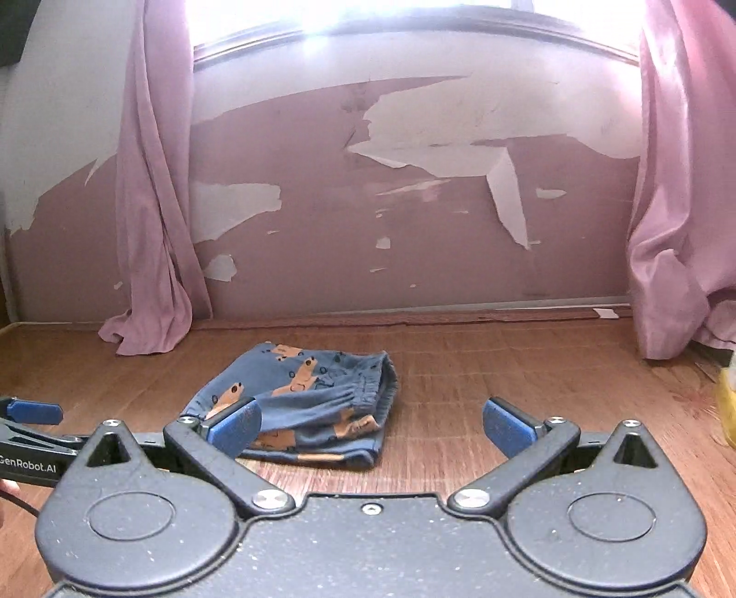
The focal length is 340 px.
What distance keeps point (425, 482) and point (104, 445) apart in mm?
258

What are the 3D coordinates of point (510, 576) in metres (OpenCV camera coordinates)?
(0.019, 0.036, 0.035)

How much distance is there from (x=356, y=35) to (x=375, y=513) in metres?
0.73

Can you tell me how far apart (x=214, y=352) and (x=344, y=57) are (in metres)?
0.59

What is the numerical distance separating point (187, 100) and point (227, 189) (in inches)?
8.66

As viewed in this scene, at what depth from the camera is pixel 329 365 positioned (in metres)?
0.42

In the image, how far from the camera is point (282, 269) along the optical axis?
2.197ft

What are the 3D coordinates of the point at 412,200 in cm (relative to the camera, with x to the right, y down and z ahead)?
(7.4, -21.5, 60.0)

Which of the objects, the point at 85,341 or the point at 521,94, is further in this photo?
the point at 85,341

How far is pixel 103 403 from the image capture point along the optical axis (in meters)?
0.38

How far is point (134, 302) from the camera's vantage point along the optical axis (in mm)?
616

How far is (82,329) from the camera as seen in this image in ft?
2.24

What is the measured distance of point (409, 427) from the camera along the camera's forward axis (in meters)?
0.34

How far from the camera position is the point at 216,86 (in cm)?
54.6

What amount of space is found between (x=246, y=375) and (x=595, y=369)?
455 millimetres

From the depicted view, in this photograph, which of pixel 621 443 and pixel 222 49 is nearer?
pixel 621 443

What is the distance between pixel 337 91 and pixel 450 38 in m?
0.25

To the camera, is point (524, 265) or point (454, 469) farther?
point (524, 265)

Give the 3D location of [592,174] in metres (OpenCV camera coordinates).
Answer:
(0.432, -0.283, 0.531)

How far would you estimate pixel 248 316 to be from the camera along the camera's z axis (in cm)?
70.3

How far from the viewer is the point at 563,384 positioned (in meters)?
0.38

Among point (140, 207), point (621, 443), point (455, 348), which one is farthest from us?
point (140, 207)

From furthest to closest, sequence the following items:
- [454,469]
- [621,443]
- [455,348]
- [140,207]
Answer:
[140,207] > [455,348] > [454,469] > [621,443]
